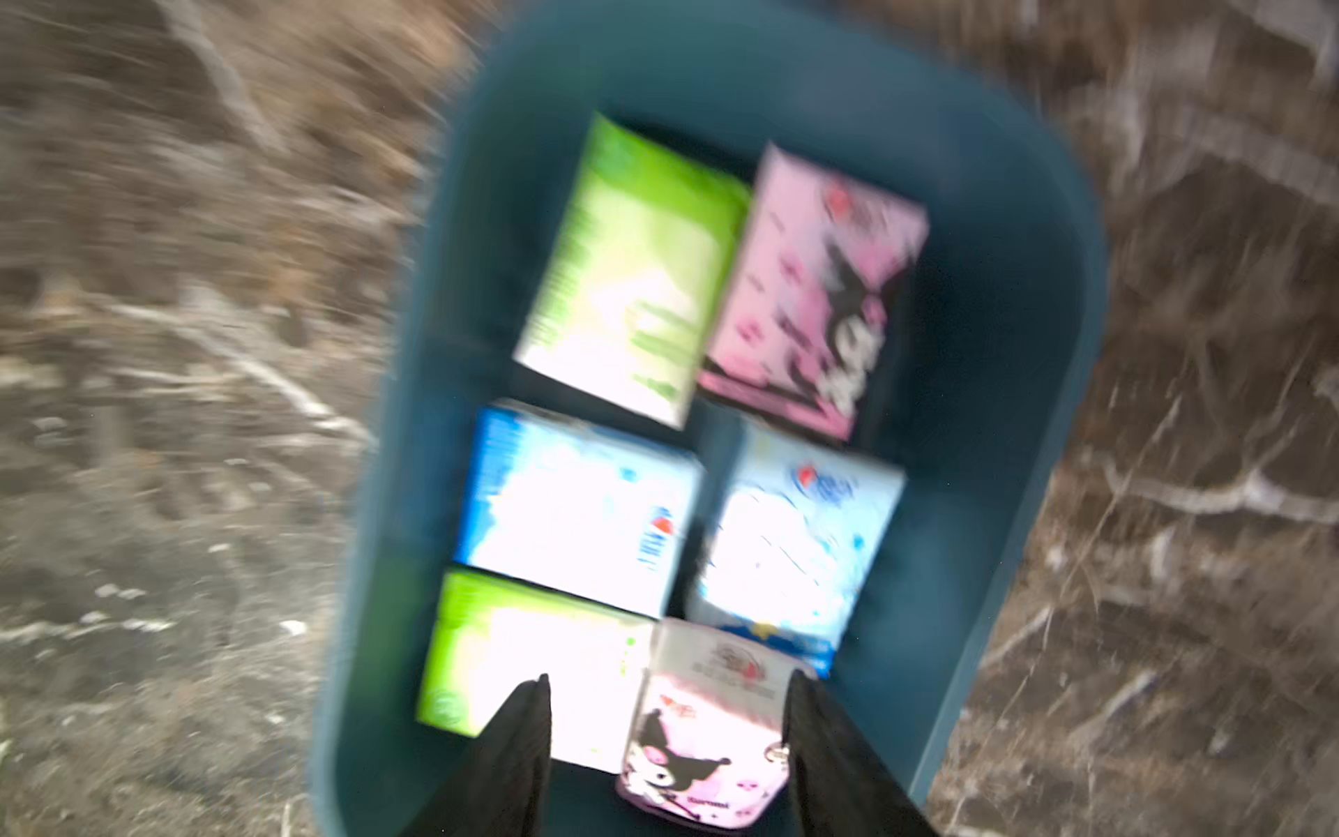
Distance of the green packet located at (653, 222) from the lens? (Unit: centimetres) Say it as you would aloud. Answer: fourteen centimetres
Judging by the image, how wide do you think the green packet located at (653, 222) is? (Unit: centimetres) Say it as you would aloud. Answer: five centimetres
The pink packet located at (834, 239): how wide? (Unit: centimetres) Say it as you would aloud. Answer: five centimetres
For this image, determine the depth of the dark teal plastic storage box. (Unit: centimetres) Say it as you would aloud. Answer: twelve centimetres
